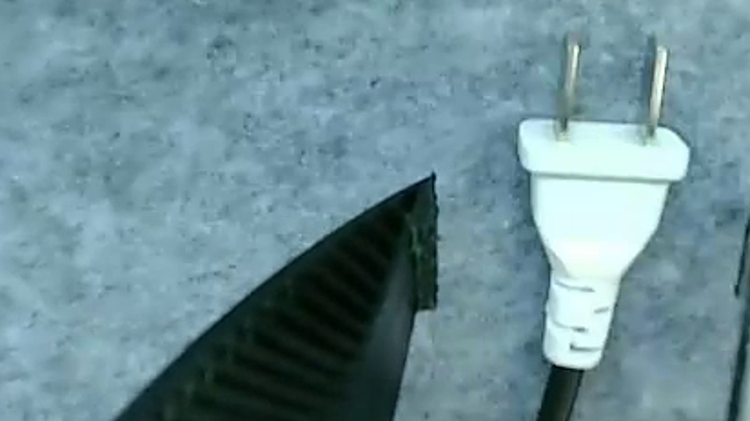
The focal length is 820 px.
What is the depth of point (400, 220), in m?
0.114
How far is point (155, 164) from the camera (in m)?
0.130
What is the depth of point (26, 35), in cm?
12.5
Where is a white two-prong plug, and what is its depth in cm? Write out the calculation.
Pixel: (601, 175)
Edges: (533, 208), (666, 192)
Apparent size = sqrt((666 - 533)^2 + (208 - 192)^2) = 134 px
Physical size: about 2.0 cm
Depth = focal length * physical size / apparent size = 820 * 2.0 / 134 = 12.2 cm
